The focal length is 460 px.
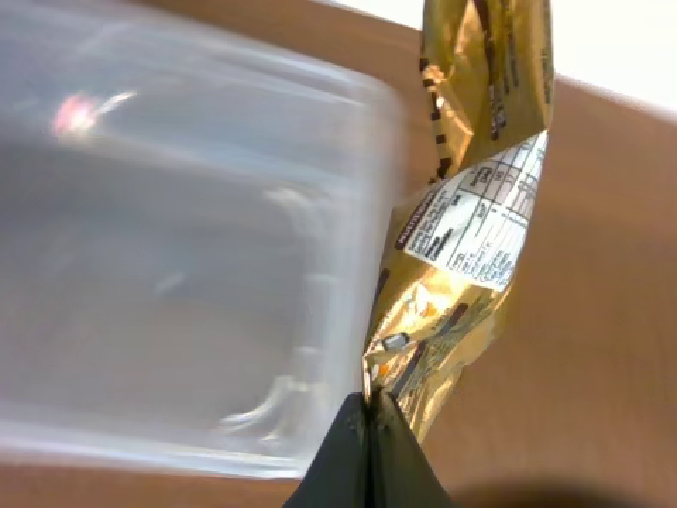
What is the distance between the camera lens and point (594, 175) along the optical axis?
1.243ft

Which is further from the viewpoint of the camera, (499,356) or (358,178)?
(358,178)

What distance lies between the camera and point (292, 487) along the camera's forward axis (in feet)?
0.82

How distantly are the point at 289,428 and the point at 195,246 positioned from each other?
121 millimetres

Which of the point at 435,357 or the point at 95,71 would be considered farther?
the point at 95,71

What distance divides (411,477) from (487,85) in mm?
82

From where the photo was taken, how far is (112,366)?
25.1 cm

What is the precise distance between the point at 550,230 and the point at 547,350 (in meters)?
0.10

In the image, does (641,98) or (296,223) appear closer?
(296,223)

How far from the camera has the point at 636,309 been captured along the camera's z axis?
1.103 ft

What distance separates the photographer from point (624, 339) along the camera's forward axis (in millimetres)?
324

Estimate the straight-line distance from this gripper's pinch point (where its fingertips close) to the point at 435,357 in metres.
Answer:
0.02

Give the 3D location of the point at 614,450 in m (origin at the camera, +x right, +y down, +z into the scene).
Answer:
(0.185, 0.132, 0.290)

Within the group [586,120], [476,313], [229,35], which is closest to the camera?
[476,313]

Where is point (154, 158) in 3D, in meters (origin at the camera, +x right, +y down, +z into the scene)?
(-0.117, -0.061, 0.303)

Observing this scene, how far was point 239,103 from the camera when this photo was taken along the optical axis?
331mm

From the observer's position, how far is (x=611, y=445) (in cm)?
29.1

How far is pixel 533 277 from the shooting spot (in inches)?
12.97

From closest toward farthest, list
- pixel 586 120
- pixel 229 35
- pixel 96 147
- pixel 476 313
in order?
pixel 476 313 < pixel 96 147 < pixel 229 35 < pixel 586 120

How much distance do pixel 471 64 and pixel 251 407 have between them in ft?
0.70

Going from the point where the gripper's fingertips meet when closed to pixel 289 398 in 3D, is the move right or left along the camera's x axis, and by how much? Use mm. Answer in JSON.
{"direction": "left", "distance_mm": 34}

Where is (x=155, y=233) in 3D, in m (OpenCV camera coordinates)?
(-0.109, -0.012, 0.285)

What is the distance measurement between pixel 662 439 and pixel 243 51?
41.5 centimetres

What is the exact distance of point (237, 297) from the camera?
0.28 metres

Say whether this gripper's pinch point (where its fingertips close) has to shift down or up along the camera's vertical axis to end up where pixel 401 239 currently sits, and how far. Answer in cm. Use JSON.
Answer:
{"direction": "up", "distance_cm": 3.7}

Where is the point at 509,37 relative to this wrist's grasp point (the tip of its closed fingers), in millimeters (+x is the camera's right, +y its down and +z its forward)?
(30, -80, 0)
